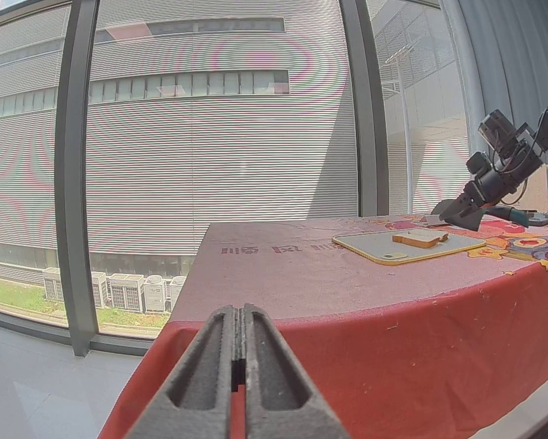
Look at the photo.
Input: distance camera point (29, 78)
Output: 0.863 m
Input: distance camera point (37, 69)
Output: 0.862 m
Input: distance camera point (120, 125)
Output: 1.047 m
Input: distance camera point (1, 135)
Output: 0.891 m
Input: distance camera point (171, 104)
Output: 1.072 m
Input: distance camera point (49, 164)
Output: 0.977 m
